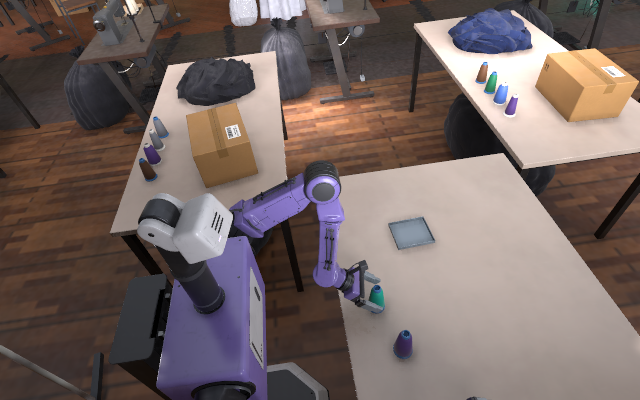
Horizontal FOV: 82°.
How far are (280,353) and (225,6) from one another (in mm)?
5547

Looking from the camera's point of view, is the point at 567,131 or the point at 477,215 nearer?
the point at 477,215

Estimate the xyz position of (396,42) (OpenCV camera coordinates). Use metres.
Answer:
(0.919, -1.892, 4.406)

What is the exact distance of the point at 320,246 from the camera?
1.05m

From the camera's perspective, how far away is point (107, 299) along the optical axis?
228.8cm

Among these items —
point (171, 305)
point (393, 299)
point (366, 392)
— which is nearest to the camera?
point (171, 305)

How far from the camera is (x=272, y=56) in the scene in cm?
267.6

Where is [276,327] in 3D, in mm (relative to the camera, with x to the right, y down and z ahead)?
(-246, 721, 2074)

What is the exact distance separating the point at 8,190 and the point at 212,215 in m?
3.51

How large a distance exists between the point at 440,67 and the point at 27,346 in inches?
163.21

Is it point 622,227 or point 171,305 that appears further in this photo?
point 622,227

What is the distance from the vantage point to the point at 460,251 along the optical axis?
1.40 meters

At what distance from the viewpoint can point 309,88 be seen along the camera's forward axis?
368.1cm

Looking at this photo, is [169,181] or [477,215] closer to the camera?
[477,215]

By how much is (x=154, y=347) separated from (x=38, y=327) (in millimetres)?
2022

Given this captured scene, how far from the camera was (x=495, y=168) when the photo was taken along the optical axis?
169.7cm

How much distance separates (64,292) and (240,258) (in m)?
2.13

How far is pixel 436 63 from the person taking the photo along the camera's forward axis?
3.98 m

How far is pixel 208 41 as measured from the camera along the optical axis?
487.7cm

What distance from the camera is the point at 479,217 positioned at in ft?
4.95

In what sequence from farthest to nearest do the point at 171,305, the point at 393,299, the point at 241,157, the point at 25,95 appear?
the point at 25,95 → the point at 241,157 → the point at 393,299 → the point at 171,305

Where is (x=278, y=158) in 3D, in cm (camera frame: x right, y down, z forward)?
(-21.2, -21.2, 187.4)

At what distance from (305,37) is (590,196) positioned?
363.8 cm
